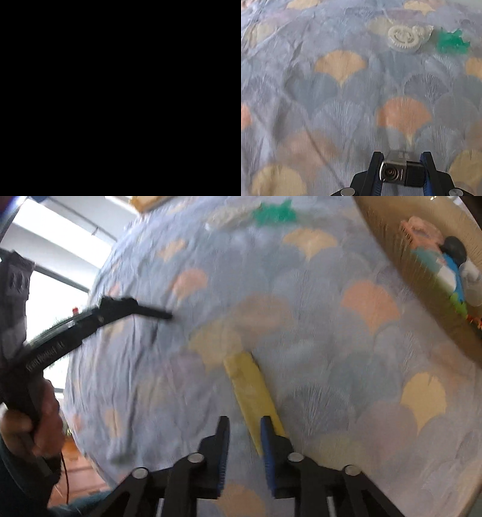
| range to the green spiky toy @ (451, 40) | 22.5 cm |
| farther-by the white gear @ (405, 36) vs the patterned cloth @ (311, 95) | 3.3 cm |
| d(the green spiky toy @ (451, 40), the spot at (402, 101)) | 11.8 cm |
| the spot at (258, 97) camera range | 18.5 cm |
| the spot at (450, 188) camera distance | 7.1 cm |
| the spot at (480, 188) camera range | 14.6 cm |
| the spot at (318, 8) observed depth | 25.7 cm |
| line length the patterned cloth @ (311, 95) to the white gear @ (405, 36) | 13.3 cm |
